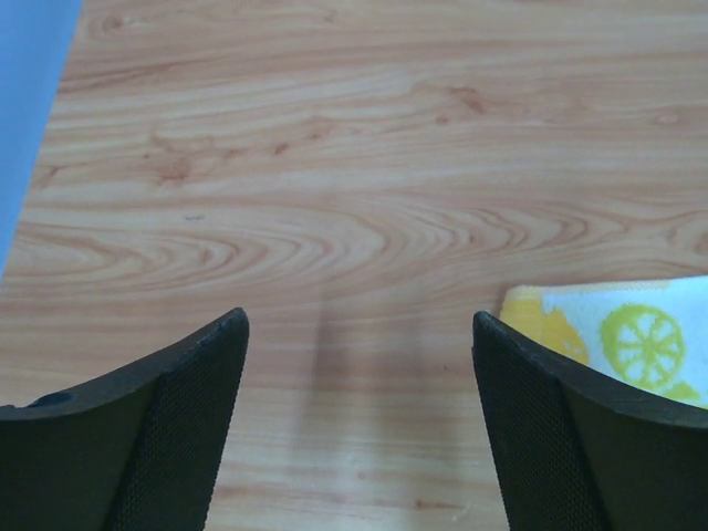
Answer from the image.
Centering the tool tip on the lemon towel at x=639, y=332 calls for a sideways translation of 13 cm to the right.
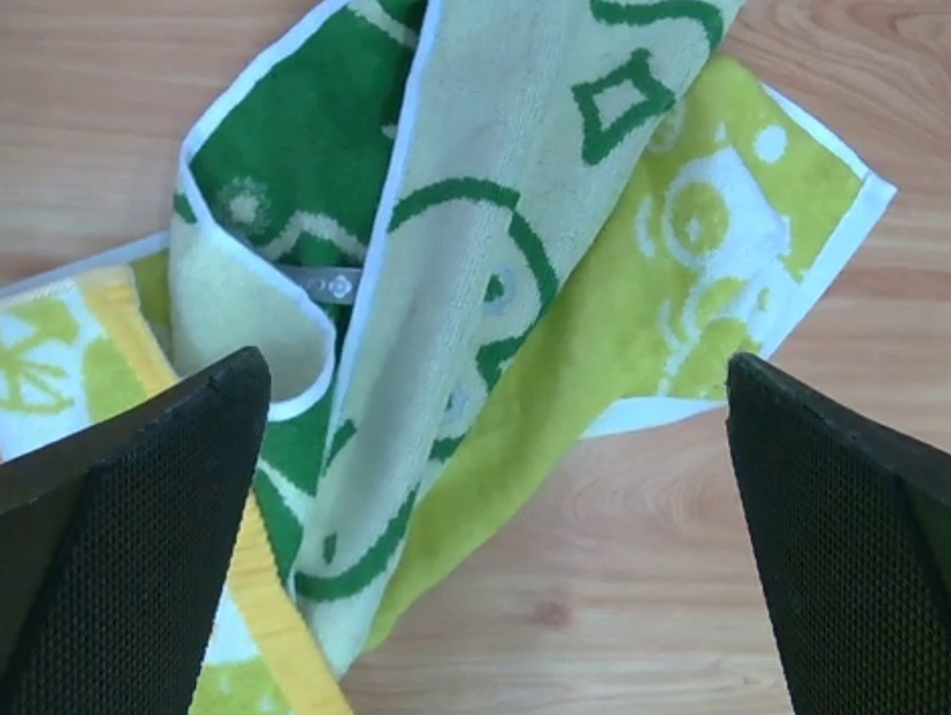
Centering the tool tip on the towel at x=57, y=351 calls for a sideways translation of 14 cm to the left.
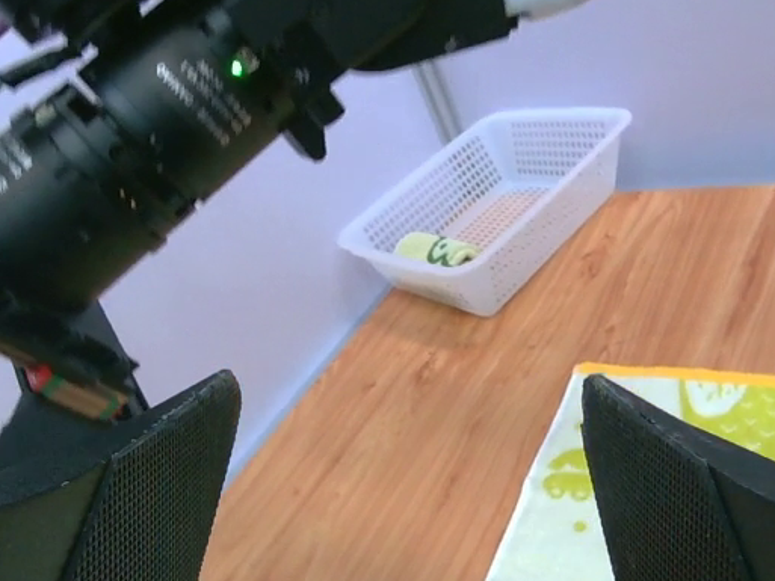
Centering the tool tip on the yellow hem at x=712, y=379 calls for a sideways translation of 26 cm to the right.
